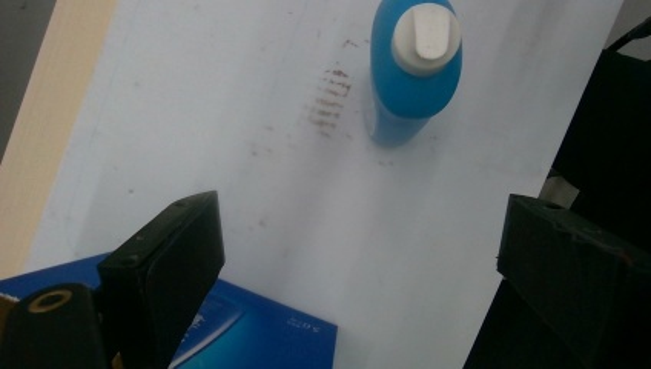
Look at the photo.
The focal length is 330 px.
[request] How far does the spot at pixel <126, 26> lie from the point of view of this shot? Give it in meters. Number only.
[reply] 0.372
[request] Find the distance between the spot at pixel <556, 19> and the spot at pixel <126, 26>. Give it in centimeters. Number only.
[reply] 46.0
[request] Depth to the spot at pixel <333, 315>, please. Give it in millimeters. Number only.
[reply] 361
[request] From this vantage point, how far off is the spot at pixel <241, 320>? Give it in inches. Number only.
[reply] 11.9
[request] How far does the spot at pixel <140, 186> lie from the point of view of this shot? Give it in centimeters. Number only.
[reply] 37.6
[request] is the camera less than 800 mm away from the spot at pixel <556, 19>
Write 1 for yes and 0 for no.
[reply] 1
